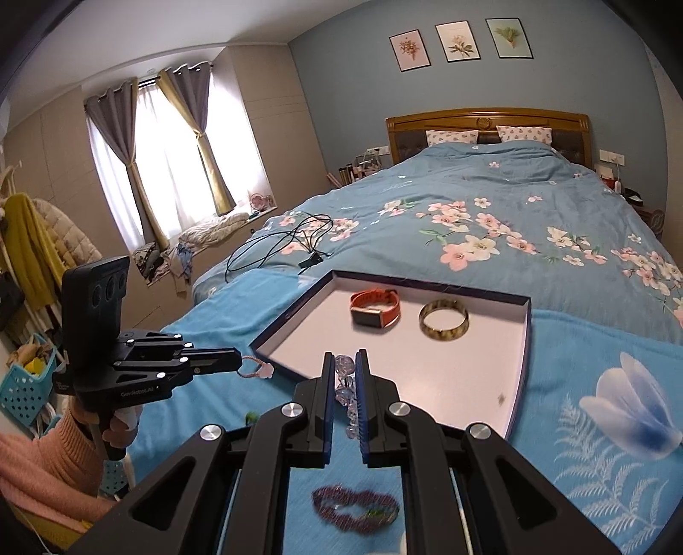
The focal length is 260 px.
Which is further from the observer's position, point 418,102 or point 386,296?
point 418,102

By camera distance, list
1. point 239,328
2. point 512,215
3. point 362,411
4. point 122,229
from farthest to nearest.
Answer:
point 122,229 → point 512,215 → point 239,328 → point 362,411

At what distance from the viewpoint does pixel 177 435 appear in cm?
24.1

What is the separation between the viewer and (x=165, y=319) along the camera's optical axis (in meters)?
1.800

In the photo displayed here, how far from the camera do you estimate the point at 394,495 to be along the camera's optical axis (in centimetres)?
15.9

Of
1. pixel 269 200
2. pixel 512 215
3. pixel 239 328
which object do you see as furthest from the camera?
pixel 269 200

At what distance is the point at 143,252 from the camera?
162.8 cm

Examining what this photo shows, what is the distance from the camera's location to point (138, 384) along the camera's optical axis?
129mm

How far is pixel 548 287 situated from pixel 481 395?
32.1 centimetres

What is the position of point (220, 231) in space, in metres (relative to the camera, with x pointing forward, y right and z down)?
(2.066, -1.067, -0.559)

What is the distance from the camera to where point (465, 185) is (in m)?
0.918

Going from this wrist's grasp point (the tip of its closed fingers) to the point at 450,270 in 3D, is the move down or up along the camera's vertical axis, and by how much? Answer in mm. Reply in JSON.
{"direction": "up", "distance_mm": 88}

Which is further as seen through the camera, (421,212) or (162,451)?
(421,212)

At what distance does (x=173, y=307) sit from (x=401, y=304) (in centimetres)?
210.2

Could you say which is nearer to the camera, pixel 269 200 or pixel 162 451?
pixel 162 451

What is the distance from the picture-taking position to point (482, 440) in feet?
0.200

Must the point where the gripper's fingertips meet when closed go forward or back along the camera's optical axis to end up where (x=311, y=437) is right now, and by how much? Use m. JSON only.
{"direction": "back", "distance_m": 0.060}

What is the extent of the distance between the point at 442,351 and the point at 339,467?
6.35 inches

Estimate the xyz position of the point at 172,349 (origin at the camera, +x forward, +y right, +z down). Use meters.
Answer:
(0.198, -0.154, 0.049)

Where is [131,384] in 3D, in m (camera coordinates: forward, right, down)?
(0.125, -0.140, 0.059)

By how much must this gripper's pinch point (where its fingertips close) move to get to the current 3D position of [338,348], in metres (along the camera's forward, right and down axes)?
(0.186, -0.006, 0.028)

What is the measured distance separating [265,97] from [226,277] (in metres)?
2.229

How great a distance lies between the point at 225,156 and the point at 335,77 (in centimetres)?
139.2

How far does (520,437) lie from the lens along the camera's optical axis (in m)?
0.161

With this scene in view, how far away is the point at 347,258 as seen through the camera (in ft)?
2.076

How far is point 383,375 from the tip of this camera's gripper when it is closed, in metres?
0.149

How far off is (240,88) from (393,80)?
4.691 ft
